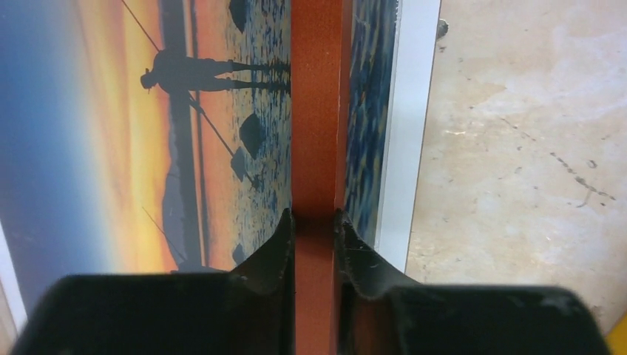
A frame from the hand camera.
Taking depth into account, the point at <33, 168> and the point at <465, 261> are 26.9 cm apart.
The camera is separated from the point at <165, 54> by 16.3 cm.
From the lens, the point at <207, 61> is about 15.8 cm away.
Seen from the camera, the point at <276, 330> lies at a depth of 8.4 cm.
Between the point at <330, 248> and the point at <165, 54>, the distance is 12.8 cm.
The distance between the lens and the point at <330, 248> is 13.9 cm.
